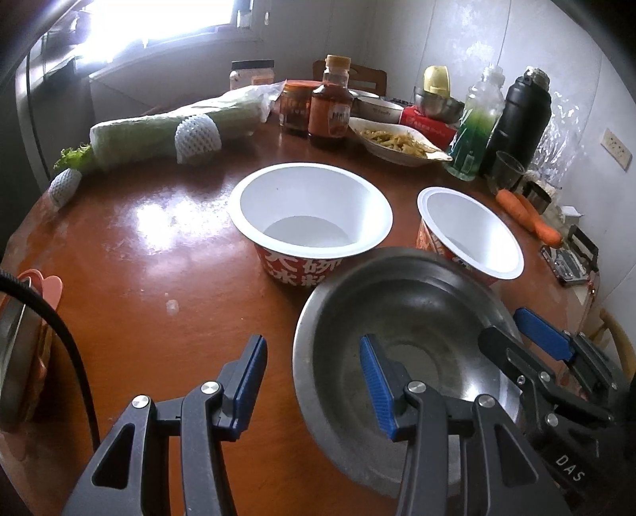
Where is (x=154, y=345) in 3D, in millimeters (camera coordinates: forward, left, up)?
(133, 108, -46)

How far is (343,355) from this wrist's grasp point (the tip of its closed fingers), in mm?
19

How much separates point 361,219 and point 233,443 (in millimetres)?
177

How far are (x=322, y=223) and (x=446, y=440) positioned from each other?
18.9 centimetres

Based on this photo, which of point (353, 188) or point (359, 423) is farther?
point (353, 188)

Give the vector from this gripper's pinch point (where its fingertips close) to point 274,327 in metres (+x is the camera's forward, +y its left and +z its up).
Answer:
(0.025, 0.026, 0.002)

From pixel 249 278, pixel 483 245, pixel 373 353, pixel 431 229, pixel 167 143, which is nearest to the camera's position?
pixel 373 353

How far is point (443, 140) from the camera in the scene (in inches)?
14.81

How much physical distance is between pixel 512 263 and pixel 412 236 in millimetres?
105

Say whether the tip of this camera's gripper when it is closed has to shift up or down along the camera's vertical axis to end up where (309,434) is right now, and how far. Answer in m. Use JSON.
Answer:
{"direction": "down", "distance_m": 0.053}

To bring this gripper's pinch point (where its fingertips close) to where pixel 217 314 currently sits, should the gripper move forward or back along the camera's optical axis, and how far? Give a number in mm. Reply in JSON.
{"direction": "forward", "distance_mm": 24}

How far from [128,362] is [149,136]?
30.4 cm

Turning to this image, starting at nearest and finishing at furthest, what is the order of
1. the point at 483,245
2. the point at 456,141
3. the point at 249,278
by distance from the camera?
the point at 249,278 < the point at 483,245 < the point at 456,141

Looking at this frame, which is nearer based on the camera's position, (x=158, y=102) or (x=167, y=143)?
(x=167, y=143)

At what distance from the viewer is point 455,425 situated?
62mm

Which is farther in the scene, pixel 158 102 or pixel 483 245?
pixel 158 102

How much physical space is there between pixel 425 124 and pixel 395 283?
420 millimetres

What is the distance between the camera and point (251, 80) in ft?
1.204

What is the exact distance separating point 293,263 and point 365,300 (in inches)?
1.85

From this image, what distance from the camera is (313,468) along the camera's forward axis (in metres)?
0.103

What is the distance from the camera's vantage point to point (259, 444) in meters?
0.109

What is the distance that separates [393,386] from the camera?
3.06 inches

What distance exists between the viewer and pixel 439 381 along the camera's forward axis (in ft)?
0.456

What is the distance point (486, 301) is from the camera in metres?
0.137

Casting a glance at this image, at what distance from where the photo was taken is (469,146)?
1.000 ft

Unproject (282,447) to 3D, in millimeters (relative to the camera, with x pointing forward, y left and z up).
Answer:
(110, 18, -94)

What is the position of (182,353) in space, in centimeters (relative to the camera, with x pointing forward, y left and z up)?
(13.4, 8.5, -4.9)
